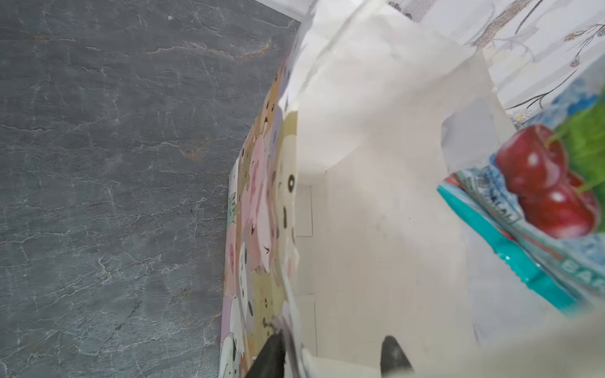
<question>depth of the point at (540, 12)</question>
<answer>About 48cm.</answer>
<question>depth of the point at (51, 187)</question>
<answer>About 29cm.</answer>
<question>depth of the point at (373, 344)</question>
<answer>About 23cm.</answer>
